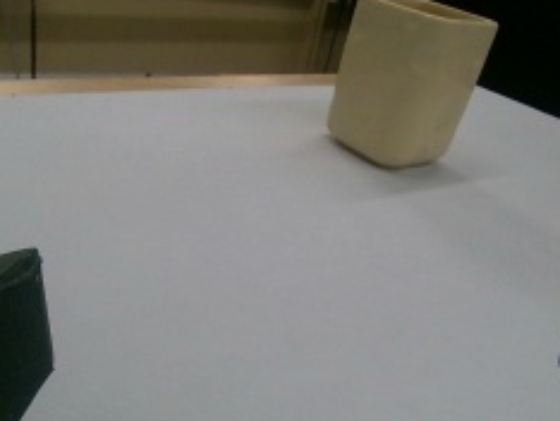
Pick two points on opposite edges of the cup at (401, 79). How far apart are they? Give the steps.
Actual size: about 10.1 cm
Edge pixels: (341, 58), (467, 104)
Size in the image = sqrt((467 - 341)^2 + (104 - 58)^2) = 134 px
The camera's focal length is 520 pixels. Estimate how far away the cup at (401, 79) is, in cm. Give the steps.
Distance from the camera = focal length * actual size / size in the image = 520 * 10.1 / 134 = 39.2 cm
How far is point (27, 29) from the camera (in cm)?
143.9
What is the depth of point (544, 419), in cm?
21.3
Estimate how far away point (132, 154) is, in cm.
34.8
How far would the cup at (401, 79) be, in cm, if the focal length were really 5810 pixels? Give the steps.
Distance from the camera = focal length * actual size / size in the image = 5810 * 10.1 / 134 = 437.9 cm
